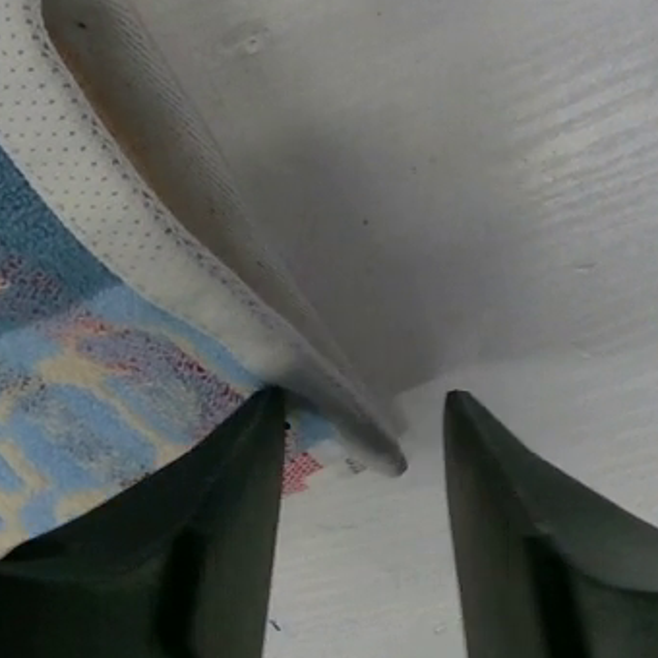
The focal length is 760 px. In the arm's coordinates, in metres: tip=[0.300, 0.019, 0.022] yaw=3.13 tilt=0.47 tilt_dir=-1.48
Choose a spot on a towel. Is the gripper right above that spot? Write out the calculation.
Towel: at (12, 291)
Spot straight below the gripper: (363, 401)
Error right in the image ≈ -0.058 m
Error up in the image ≈ 0.029 m
Image right, in the arm's axes = (cos(yaw), sin(yaw)) = (cos(3.13), sin(3.13)) = (-1.000, 0.012)
Image up, in the arm's axes = (-sin(yaw), cos(yaw)) = (-0.012, -1.000)
Move = error right × image right + error up × image up = -0.058 × (-1.000, 0.012) + 0.029 × (-0.012, -1.000) = (0.058, -0.030) m
Target = tip + move = (0.300, 0.019) + (0.058, -0.030) = (0.358, -0.011) m
Length of the move = √(0.058² + (-0.030)²) = 0.065 m
Lined up (within 0.02 m)? 0.065 ≥ 0.02, so no
